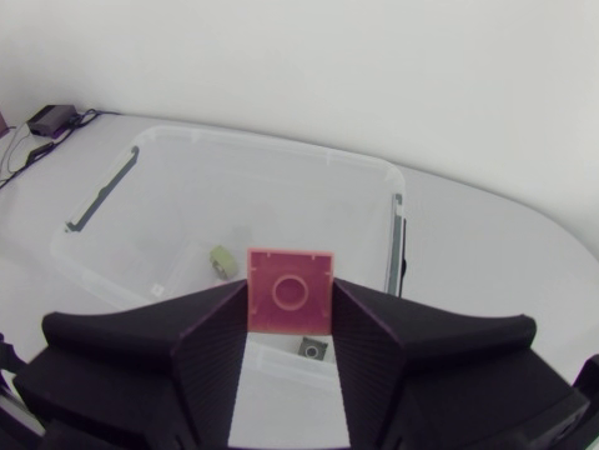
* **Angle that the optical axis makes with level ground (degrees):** 52 degrees
